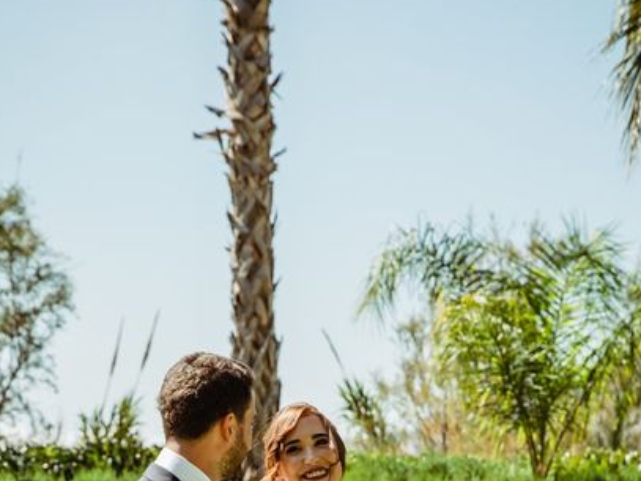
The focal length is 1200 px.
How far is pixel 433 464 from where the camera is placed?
9425 mm

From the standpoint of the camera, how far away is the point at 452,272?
10536mm

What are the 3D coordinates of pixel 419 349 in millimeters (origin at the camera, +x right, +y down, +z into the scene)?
(1514, 1658, 18204)

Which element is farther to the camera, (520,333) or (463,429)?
(463,429)

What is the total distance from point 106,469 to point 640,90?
6.02 metres

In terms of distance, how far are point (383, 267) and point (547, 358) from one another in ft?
7.56

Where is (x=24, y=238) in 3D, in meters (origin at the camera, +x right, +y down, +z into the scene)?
(-5.18, -0.03, 20.95)

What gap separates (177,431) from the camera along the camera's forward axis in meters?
3.06

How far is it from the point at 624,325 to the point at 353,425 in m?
4.19

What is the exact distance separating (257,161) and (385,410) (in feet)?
35.6

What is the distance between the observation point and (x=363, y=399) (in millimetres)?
11924

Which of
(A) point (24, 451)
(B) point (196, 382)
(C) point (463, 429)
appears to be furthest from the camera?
(C) point (463, 429)

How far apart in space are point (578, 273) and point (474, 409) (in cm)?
133

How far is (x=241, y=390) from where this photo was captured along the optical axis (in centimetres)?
308

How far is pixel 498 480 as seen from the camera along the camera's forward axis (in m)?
7.81

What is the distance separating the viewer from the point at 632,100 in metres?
11.4

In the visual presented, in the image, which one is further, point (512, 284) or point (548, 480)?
point (512, 284)

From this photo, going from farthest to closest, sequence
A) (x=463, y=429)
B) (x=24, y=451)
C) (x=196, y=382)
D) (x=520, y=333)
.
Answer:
(x=463, y=429) → (x=24, y=451) → (x=520, y=333) → (x=196, y=382)

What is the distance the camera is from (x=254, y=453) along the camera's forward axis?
748 centimetres

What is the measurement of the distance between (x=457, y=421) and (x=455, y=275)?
6617 mm

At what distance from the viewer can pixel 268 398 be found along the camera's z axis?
24.8 ft

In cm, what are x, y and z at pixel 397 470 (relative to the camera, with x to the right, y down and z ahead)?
(59, 177, 916)
